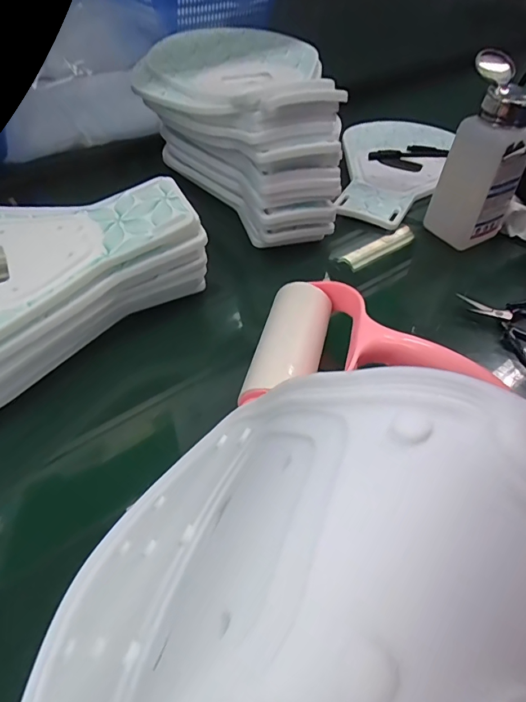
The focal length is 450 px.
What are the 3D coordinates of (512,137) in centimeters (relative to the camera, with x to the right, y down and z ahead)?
(19.7, -16.8, 35.3)

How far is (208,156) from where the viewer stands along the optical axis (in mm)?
445

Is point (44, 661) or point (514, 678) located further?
point (44, 661)

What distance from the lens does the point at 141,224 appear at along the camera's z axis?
31.3cm

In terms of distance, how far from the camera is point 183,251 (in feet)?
1.065

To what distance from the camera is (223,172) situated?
439 mm

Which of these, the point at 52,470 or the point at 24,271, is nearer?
the point at 24,271

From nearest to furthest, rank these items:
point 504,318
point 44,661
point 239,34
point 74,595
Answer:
point 44,661 → point 74,595 → point 504,318 → point 239,34

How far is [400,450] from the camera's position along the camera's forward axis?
8.6 centimetres

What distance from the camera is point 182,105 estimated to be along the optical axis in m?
0.404

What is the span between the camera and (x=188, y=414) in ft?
3.197

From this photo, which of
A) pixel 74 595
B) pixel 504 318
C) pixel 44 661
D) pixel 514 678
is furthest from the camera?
pixel 504 318

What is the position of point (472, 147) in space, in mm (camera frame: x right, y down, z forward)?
(175, -170, 374)

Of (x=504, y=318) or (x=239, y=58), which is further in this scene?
(x=239, y=58)

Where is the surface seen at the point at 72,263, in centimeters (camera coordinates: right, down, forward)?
(-12.7, -5.8, 29.7)

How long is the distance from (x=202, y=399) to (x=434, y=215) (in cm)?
67.8

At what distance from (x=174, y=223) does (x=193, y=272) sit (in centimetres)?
4.8

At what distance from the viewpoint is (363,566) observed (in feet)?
0.235

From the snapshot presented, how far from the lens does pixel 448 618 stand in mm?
66

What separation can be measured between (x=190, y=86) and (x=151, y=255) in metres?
0.206

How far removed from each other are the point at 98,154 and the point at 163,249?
0.302m

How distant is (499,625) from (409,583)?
0.014m

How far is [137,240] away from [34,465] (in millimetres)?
175
